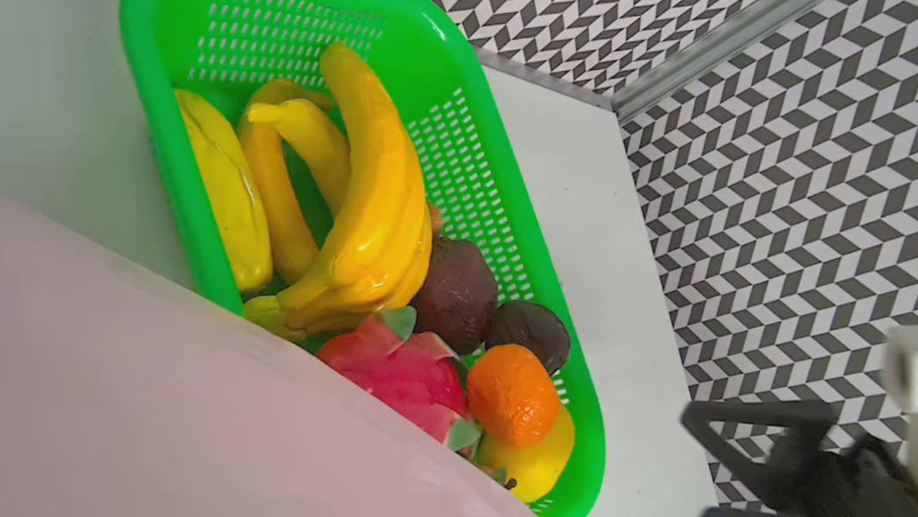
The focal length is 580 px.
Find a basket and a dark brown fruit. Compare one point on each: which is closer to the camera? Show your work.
Basket: at (234, 17), depth: about 36.6 cm
Dark brown fruit: at (524, 325), depth: about 40.5 cm
Compare the depths: 36.6 < 40.5
Answer: basket
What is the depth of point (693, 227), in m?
0.783
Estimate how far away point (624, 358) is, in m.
0.669
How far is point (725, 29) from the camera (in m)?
0.707
